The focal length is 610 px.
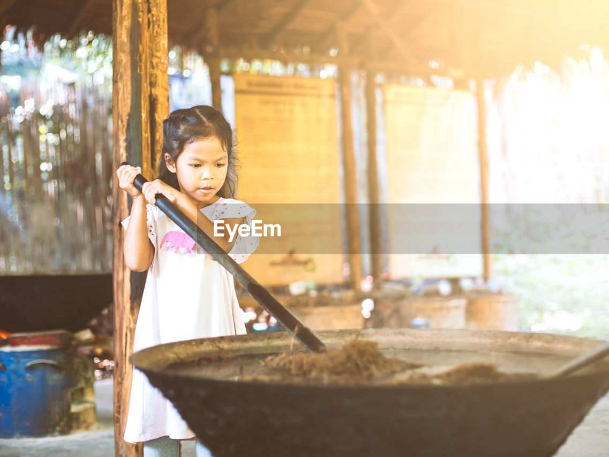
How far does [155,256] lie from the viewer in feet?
6.72

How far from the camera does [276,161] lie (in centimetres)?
449

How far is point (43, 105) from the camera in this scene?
499 centimetres

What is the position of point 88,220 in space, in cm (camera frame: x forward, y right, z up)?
(515, -185, 7)

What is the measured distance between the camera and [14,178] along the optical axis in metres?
4.93

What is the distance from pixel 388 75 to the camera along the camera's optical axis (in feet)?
17.4

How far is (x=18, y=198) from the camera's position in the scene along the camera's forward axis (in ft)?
16.2

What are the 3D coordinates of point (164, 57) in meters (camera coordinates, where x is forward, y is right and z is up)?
(2.71, -0.63, 0.77)

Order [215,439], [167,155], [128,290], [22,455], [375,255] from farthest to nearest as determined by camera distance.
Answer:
[375,255]
[22,455]
[128,290]
[167,155]
[215,439]

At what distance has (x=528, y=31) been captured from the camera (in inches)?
214

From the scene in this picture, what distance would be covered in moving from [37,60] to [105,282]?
195cm

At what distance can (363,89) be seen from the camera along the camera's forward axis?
235 inches

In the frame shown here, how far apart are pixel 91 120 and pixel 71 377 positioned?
2.30 m

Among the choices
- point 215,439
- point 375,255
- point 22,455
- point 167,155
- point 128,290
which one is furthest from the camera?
point 375,255

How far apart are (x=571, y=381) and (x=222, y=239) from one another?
47.9 inches

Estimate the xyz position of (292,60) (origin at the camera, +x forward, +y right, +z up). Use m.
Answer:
(4.71, -0.10, 1.31)

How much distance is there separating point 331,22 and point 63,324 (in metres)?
3.14

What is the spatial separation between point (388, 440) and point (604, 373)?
1.45 ft

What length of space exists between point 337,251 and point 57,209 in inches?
94.9

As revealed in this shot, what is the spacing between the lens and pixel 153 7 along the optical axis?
2683 mm

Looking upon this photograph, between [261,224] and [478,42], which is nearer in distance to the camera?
[261,224]

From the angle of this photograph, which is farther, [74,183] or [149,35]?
[74,183]

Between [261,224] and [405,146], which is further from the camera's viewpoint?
[405,146]
